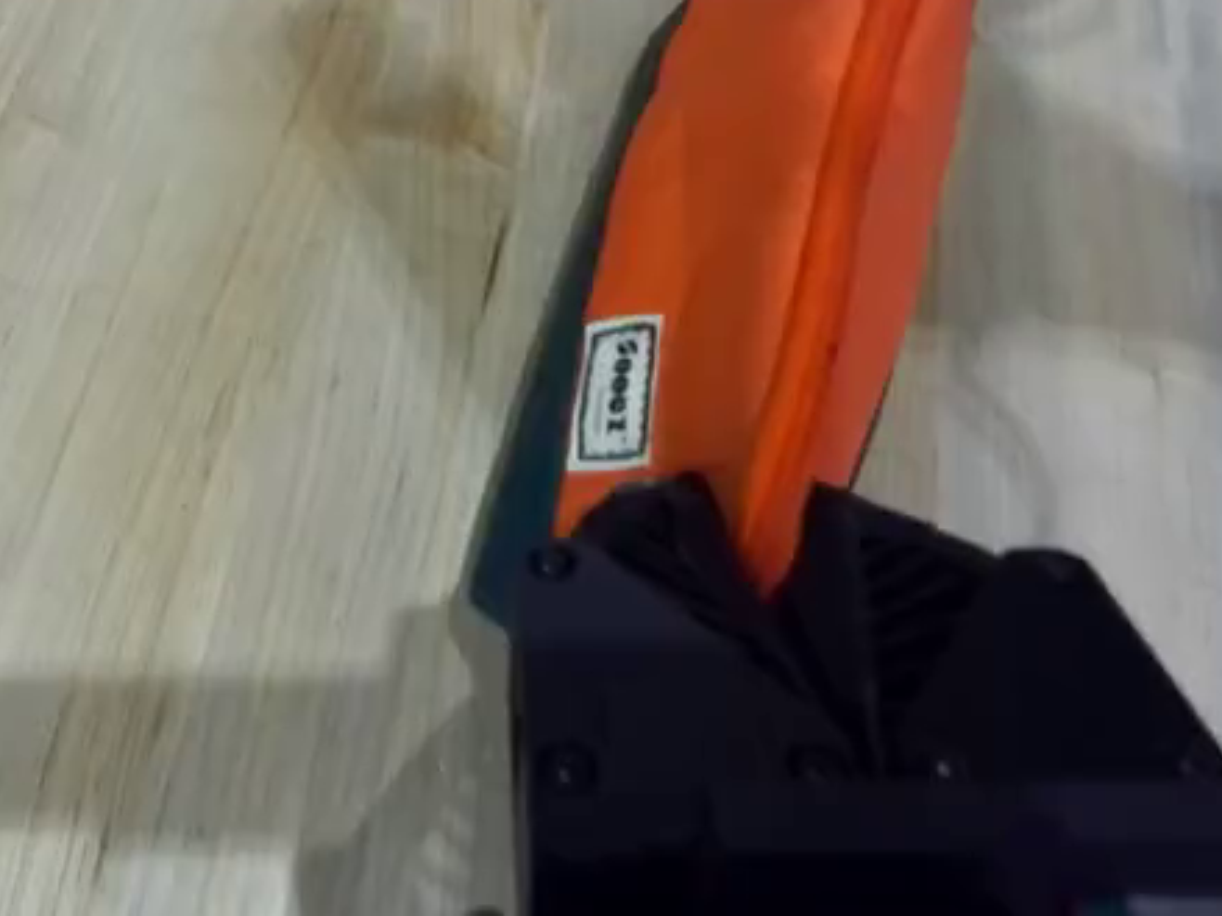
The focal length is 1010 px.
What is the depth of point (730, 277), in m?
0.20
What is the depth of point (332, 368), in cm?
26.4
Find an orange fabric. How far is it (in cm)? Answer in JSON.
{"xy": [786, 165], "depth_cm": 20.2}
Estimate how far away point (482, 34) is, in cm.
31.2
